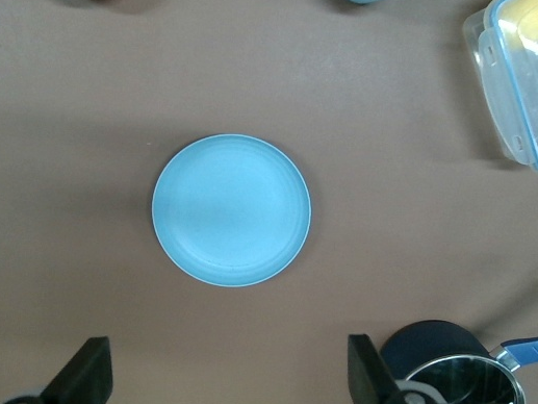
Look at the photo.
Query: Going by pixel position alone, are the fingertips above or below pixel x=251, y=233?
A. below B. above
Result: A
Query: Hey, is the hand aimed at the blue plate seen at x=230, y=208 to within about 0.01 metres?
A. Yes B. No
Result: B
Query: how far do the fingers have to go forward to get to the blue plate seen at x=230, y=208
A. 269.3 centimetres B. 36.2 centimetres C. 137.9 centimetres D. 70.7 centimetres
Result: B
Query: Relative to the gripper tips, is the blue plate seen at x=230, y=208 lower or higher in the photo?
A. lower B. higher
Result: B
